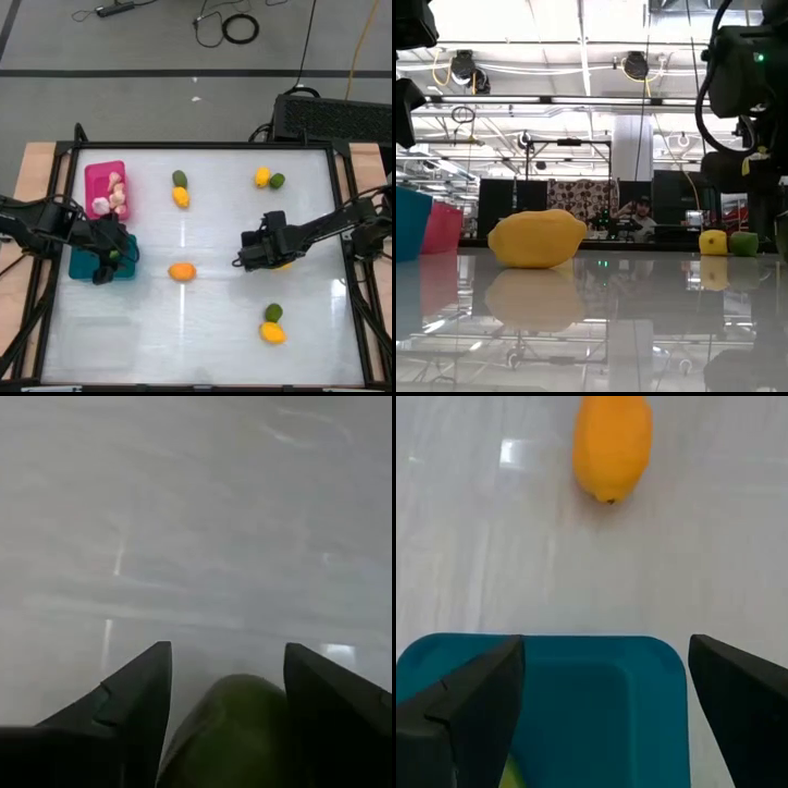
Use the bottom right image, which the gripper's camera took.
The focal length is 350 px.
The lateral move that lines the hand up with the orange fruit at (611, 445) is 10 millimeters right.
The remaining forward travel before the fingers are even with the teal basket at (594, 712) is 79 millimeters.
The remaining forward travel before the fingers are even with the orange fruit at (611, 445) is 122 millimeters.
